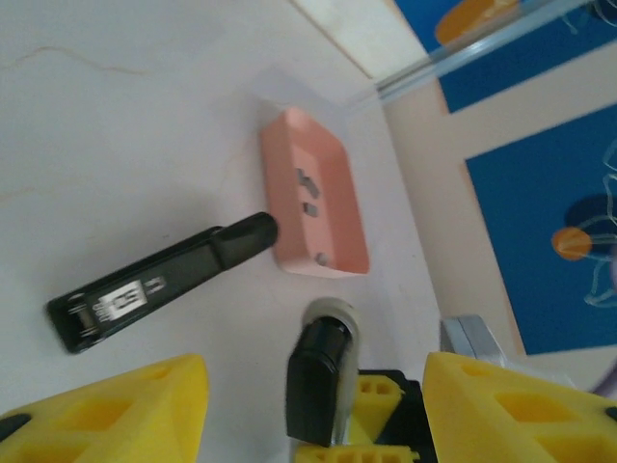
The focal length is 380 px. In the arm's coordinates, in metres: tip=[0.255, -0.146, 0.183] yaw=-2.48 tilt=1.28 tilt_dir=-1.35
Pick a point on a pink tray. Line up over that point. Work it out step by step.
Pink tray: at (277, 193)
Going straight down, the gripper lands at: (22, 428)
Offset right in the picture: about 0.139 m
Offset up in the picture: about 0.223 m
Picture right, in the arm's axes = (cos(yaw), sin(yaw)) = (cos(-2.48), sin(-2.48)) = (-0.789, -0.614)
Picture up, in the arm's axes = (-sin(yaw), cos(yaw)) = (0.614, -0.789)
Move = offset right * picture right + offset up * picture up = 0.139 * (-0.789, -0.614) + 0.223 * (0.614, -0.789) = (0.027, -0.261) m
Target = tip + move = (0.255, -0.146) + (0.027, -0.261) = (0.282, -0.407) m
Distance to move = sqrt(0.027^2 + (-0.261)^2) = 0.262 m
Lined up before the move (within 0.02 m)? 0.262 >= 0.02, so no
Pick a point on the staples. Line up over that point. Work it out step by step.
Staples: at (310, 206)
Going straight down, the gripper lands at: (22, 428)
Offset right in the picture: about 0.208 m
Offset up in the picture: about 0.252 m
Picture right, in the arm's axes = (cos(yaw), sin(yaw)) = (cos(-2.48), sin(-2.48)) = (-0.789, -0.614)
Picture up, in the arm's axes = (-sin(yaw), cos(yaw)) = (0.614, -0.789)
Move = offset right * picture right + offset up * picture up = 0.208 * (-0.789, -0.614) + 0.252 * (0.614, -0.789) = (-0.009, -0.327) m
Target = tip + move = (0.255, -0.146) + (-0.009, -0.327) = (0.246, -0.473) m
Distance to move = sqrt((-0.009)^2 + (-0.327)^2) = 0.327 m
Lined up before the move (within 0.02 m)? 0.327 >= 0.02, so no
